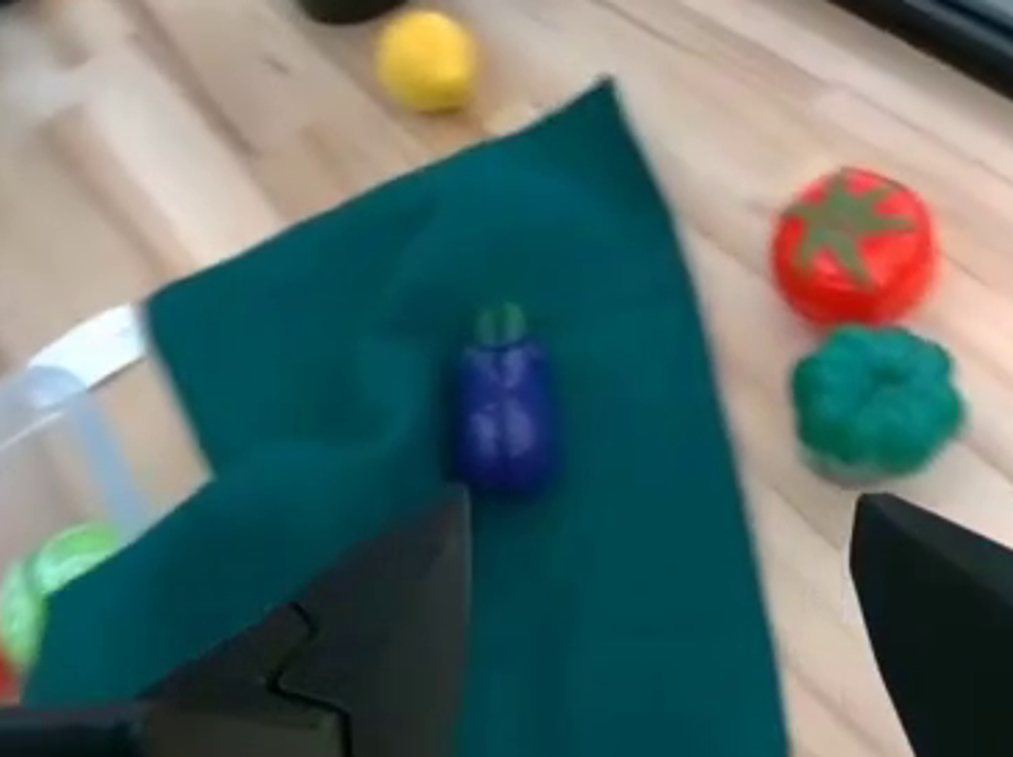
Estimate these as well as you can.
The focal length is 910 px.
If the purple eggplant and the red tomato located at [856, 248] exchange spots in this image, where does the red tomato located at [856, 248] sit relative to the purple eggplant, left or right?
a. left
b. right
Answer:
a
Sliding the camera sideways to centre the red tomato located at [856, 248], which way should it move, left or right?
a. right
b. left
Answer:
a
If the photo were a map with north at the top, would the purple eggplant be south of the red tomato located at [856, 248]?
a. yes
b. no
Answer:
a
